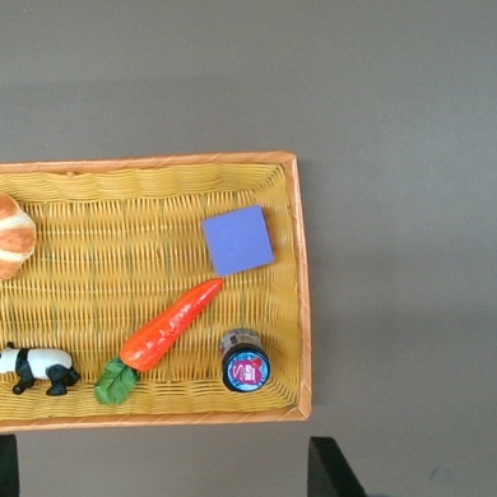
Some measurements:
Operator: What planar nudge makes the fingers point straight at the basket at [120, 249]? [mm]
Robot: left 75 and up 61
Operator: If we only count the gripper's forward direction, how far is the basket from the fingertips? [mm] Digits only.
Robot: 410
